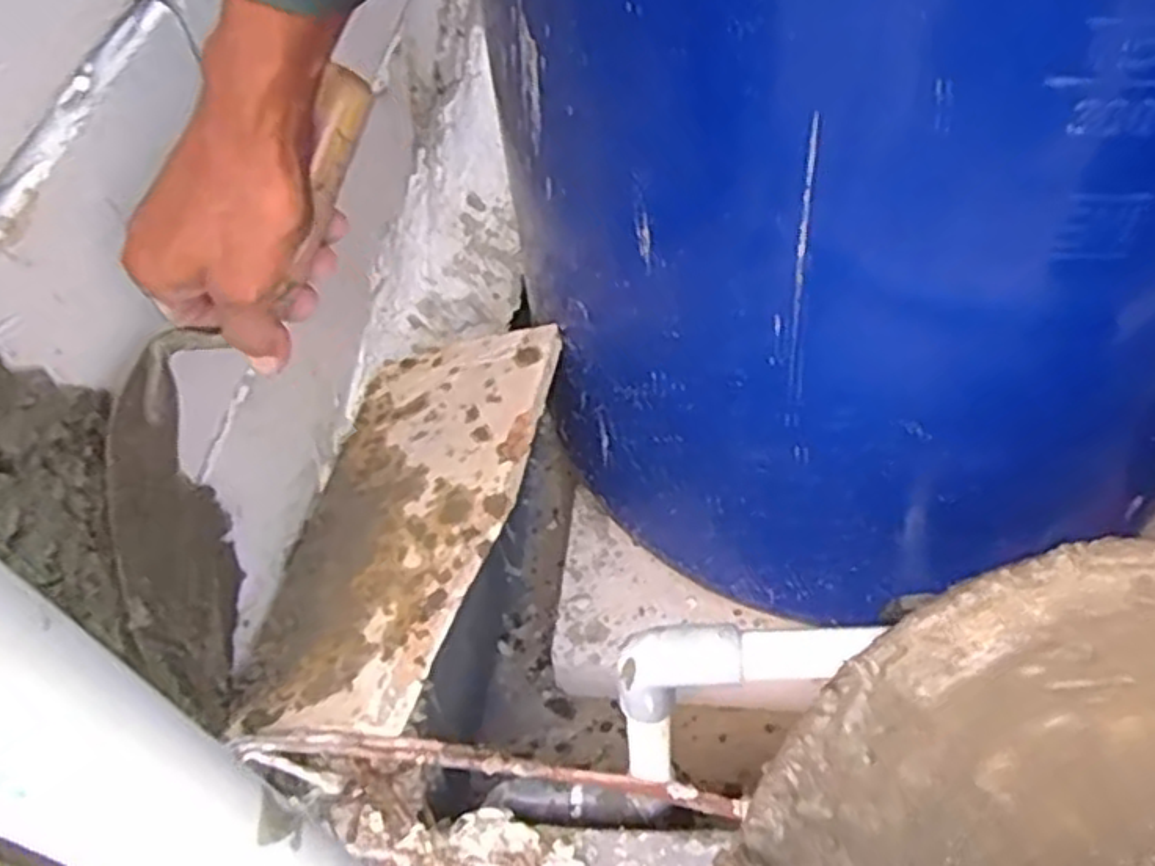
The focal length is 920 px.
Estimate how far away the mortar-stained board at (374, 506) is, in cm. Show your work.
Opposite edges: (494, 336), (308, 728)
True size ≈ 30.3 cm
Size in pixels = √((494 - 308)² + (728 - 336)²) = 434 px
Distance = focal length · true size / size in pixels = 920 · 30.3 / 434 = 64.2 cm
